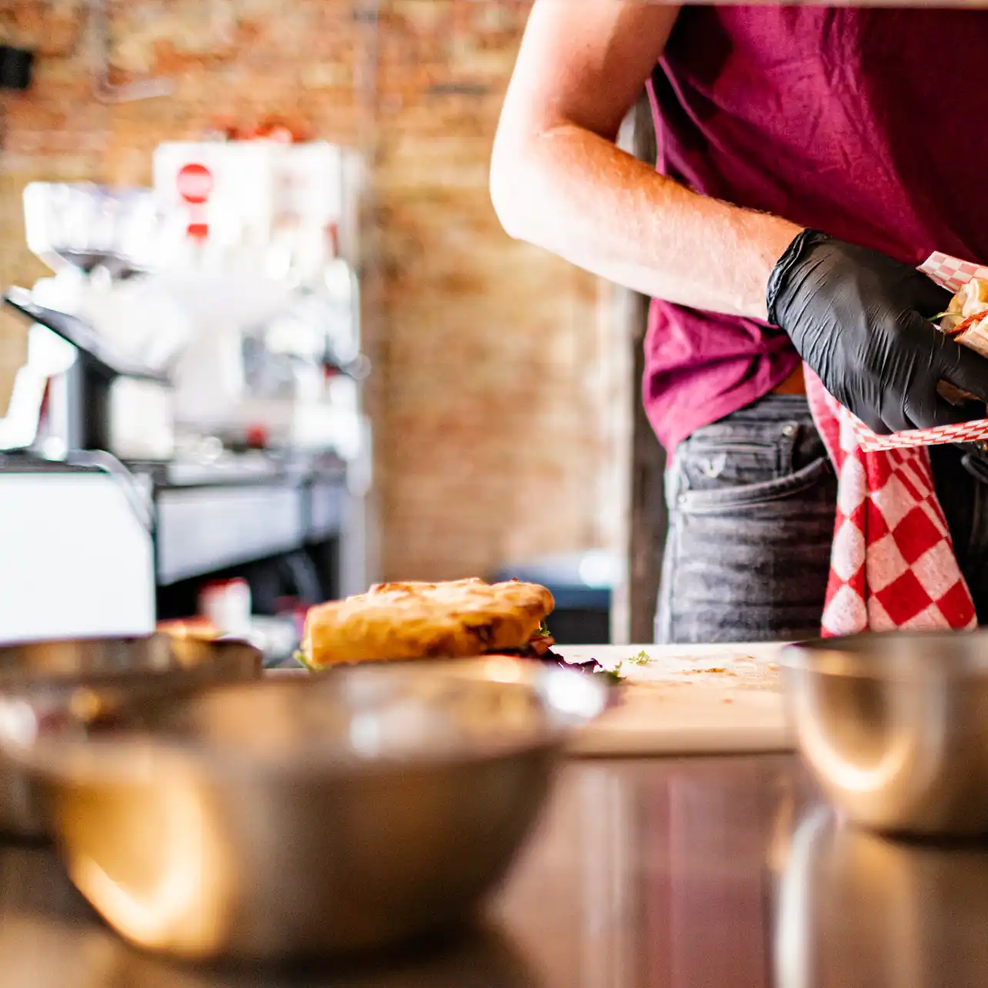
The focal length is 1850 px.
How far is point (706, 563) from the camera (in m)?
1.42
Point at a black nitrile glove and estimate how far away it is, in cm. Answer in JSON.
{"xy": [878, 336], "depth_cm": 115.3}
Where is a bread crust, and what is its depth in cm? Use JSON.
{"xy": [424, 622], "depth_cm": 104.6}
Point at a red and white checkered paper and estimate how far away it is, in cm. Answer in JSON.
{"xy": [902, 485], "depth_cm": 134.8}
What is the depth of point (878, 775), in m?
0.80
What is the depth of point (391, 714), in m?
0.76
